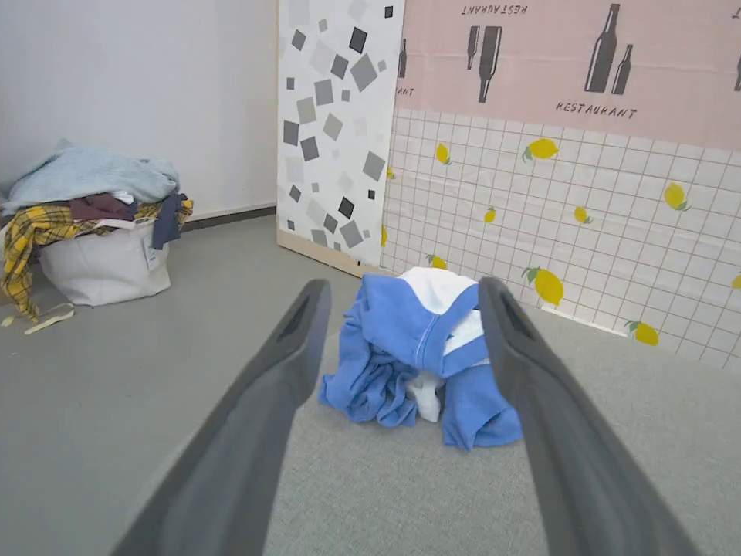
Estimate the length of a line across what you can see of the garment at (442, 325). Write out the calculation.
Actual span ≈ 13.1 cm
Edge pixels: (420, 416), (456, 274)
Span in the image = √((456 - 420)² + (416 - 274)²) = 146 px
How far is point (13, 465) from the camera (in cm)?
64.7
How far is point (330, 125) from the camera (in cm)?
128.5
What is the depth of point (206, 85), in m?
1.515
